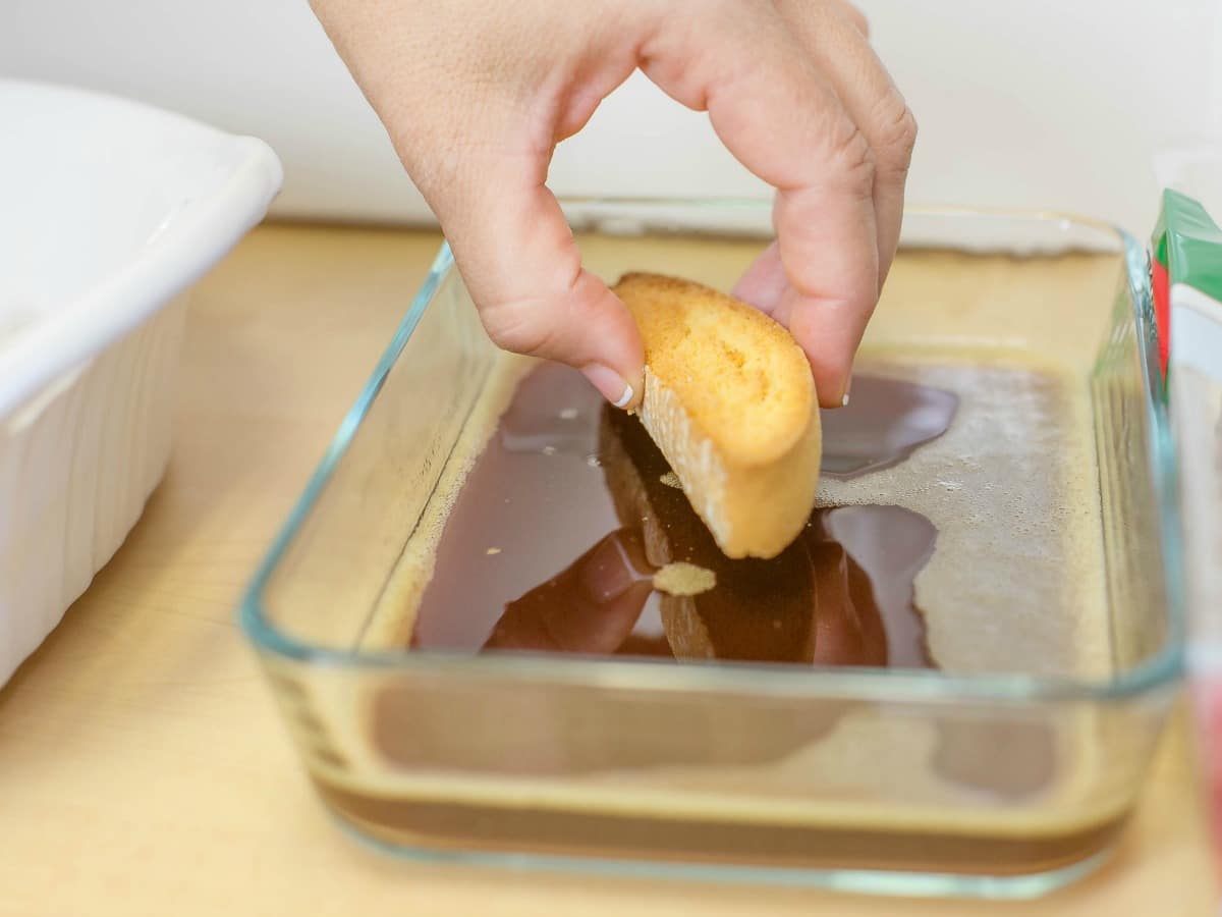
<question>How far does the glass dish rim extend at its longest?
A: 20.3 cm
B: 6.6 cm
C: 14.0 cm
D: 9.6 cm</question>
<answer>A: 20.3 cm</answer>
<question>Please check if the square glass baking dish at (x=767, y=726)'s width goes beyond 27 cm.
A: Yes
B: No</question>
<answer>B: No</answer>
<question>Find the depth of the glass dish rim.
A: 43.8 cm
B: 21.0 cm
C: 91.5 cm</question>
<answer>A: 43.8 cm</answer>
